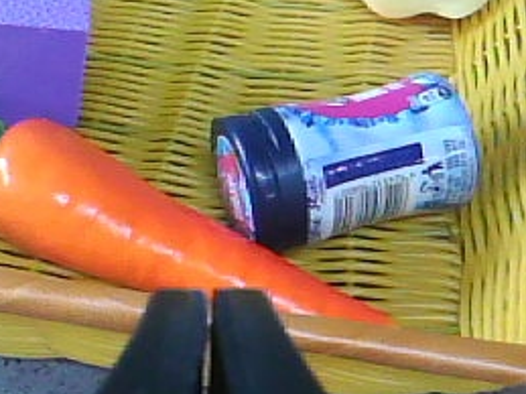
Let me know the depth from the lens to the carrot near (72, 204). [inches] 12.2 in
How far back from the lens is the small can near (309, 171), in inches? 12.4 in
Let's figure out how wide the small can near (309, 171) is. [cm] 4.2 cm
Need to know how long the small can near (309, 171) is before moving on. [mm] 84 mm
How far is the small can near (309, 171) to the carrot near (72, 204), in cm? 7.5 cm
